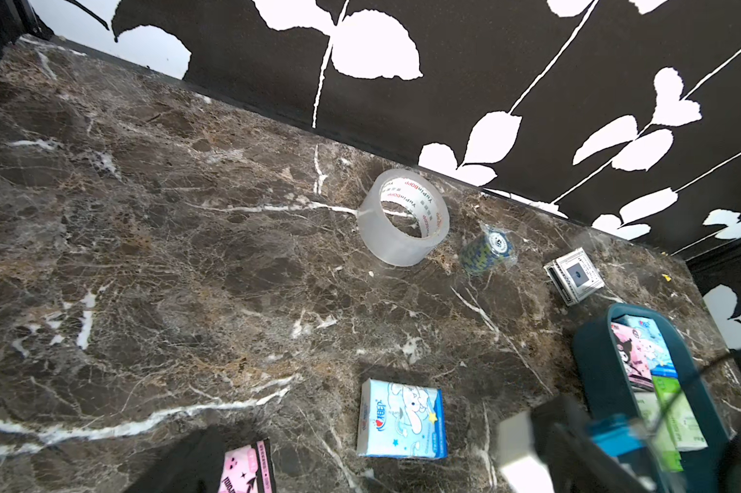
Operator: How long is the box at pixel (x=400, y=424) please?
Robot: Probably 3.0 inches.
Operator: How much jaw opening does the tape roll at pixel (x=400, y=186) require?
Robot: Approximately 3.6 inches.
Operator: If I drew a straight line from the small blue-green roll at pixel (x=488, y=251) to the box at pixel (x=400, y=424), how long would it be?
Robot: Approximately 8.2 inches.
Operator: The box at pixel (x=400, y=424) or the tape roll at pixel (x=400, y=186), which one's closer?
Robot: The box is the nearer one.
